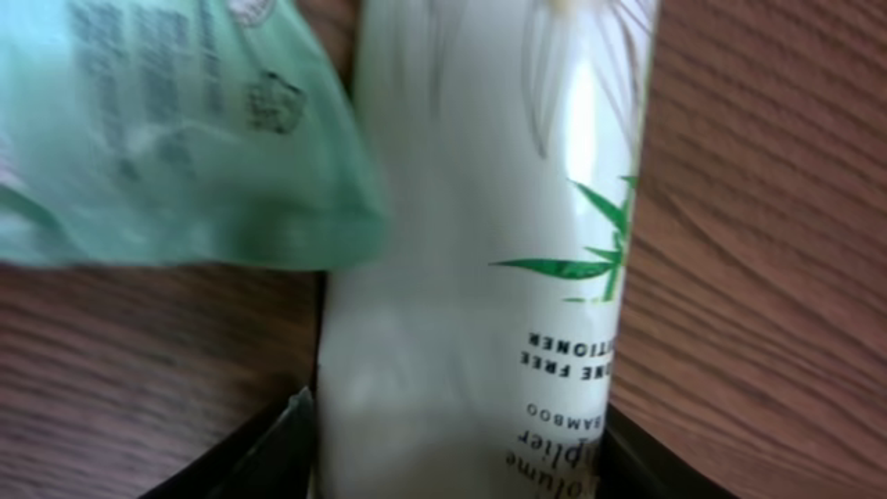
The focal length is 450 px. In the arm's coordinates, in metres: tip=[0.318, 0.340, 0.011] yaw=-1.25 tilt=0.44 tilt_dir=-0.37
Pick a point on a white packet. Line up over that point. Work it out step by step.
White packet: at (469, 330)
Spot straight below the gripper: (438, 412)
Offset right in the picture ~ 0.002 m
Offset up in the picture ~ 0.022 m
Picture right, in the arm's axes = (cos(yaw), sin(yaw)) = (cos(-1.25), sin(-1.25)) = (0.315, -0.949)
Picture up, in the arm's axes = (-sin(yaw), cos(yaw)) = (0.949, 0.315)
Move = offset right * picture right + offset up * picture up = 0.002 * (0.315, -0.949) + 0.022 * (0.949, 0.315) = (0.022, 0.005) m
Goal = tip + move = (0.318, 0.340) + (0.022, 0.005) = (0.340, 0.345) m
Length of the move = sqrt(0.022**2 + 0.005**2) = 0.023 m
Lined up to begin with (within 0.02 m)? 0.023 >= 0.02, so no
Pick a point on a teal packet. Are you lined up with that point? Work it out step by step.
Teal packet: at (183, 153)
Spot straight below the gripper: (438, 412)
Offset right in the picture ~ -0.047 m
Offset up in the picture ~ 0.054 m
Picture right, in the arm's axes = (cos(yaw), sin(yaw)) = (cos(-1.25), sin(-1.25)) = (0.315, -0.949)
Picture up, in the arm's axes = (-sin(yaw), cos(yaw)) = (0.949, 0.315)
Move = offset right * picture right + offset up * picture up = -0.047 * (0.315, -0.949) + 0.054 * (0.949, 0.315) = (0.036, 0.062) m
Goal = tip + move = (0.318, 0.340) + (0.036, 0.062) = (0.354, 0.402) m
Length of the move = sqrt(0.036**2 + 0.062**2) = 0.072 m
Lined up (within 0.02 m)? 0.072 >= 0.02, so no
